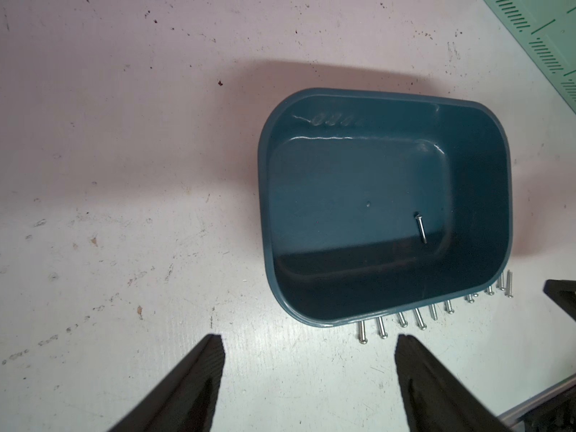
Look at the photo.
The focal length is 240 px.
Tell me the distance between the camera and pixel x=459, y=204.
a. 26.6 cm
b. 2.9 cm
c. 6.0 cm
d. 12.6 cm
-> a
Pixel x=148, y=94 and pixel x=513, y=352: which is further from the camera?
a. pixel x=513, y=352
b. pixel x=148, y=94
-> a
Could you estimate how far pixel x=335, y=25 is from the camera?
a. 48.8 cm
b. 11.9 cm
c. 24.1 cm
-> c
Compare the depth of pixel x=531, y=391 and pixel x=149, y=349; which is closer to the camera?
a. pixel x=149, y=349
b. pixel x=531, y=391
-> a
What's the distance between pixel x=459, y=204 and pixel x=37, y=115?
a. 23.0 cm
b. 39.4 cm
-> b
does pixel x=37, y=115 sit further than 8 cm away from the lens
a. No
b. Yes
-> b
